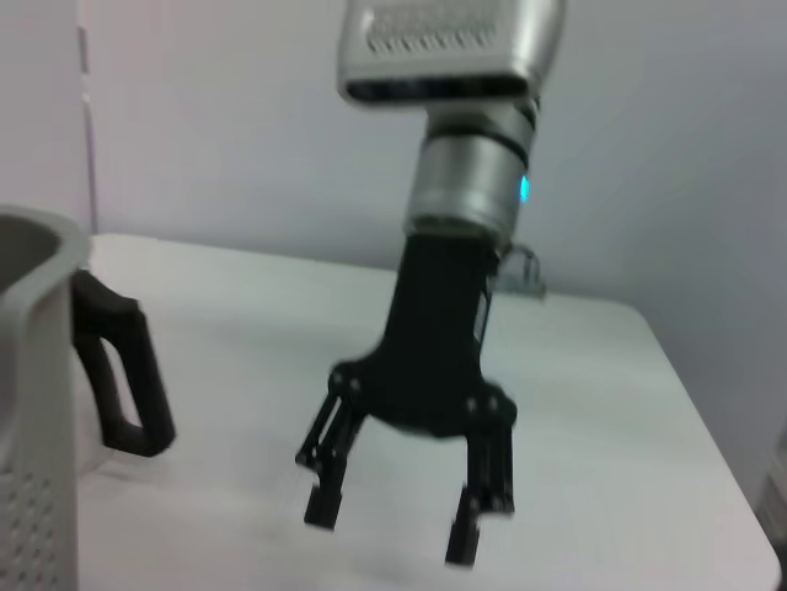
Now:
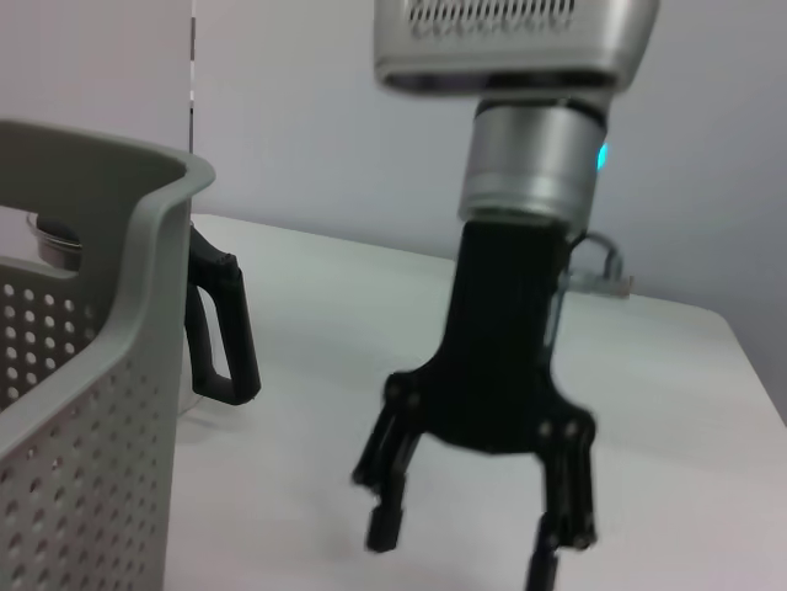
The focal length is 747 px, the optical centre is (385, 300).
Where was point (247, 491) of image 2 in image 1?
[167, 549]
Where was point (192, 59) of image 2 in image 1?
[84, 71]
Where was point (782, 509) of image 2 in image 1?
[703, 507]
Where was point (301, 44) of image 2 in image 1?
[201, 56]
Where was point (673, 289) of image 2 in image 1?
[589, 284]
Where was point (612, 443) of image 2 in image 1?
[538, 454]
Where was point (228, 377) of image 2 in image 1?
[138, 425]
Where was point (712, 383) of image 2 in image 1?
[630, 380]
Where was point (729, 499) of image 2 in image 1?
[652, 502]
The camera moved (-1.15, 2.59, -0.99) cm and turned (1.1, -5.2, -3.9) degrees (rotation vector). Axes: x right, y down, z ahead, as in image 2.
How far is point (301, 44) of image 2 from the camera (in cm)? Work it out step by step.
Same point in image 1: (201, 56)
Lens distortion: small
Without the rotation = (201, 56) rotated by (-1.1, 5.2, 3.9) degrees = (288, 66)
Parallax in y = 66 − 44 = 22 px
Pixels from centre = 66 − 300 = -234 px
Depth = (focal length × move down − pixels from centre × move ahead) ÷ parallax = (747 × 2.59 − (-234) × (-0.99)) ÷ 22 = (1934.73 − 231.66) ÷ 22 = 1703.07 ÷ 22 = 77.4 cm
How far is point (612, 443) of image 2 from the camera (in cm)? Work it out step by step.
Same point in image 1: (538, 454)
Lens distortion: small
Without the rotation = (538, 454) rotated by (-1.1, 5.2, 3.9) degrees = (599, 485)
Parallax in y = 485 − 443 = 42 px
Pixels from centre = 485 − 300 = 185 px
Depth = (focal length × move down − pixels from centre × move ahead) ÷ parallax = (747 × 2.59 − 185 × (-0.99)) ÷ 42 = (1934.73 − (-183.15)) ÷ 42 = 2117.88 ÷ 42 = 50.4 cm
